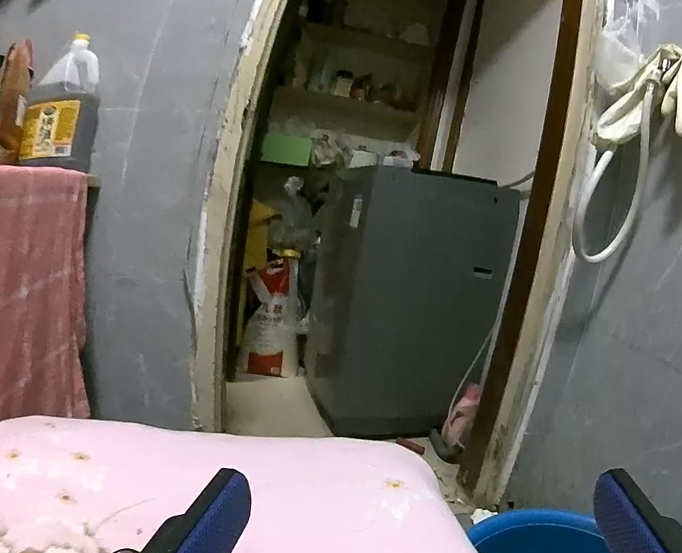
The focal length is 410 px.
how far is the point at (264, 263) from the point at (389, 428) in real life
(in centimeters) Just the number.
83.1

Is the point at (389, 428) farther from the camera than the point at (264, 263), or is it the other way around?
point at (264, 263)

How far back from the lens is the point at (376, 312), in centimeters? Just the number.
117.0

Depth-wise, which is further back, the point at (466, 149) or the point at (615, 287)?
point at (466, 149)

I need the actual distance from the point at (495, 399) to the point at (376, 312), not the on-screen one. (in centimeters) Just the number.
41.3

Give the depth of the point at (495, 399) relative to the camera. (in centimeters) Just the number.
95.7

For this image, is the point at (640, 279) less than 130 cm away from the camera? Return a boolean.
True

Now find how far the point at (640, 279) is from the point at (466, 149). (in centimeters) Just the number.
117.3

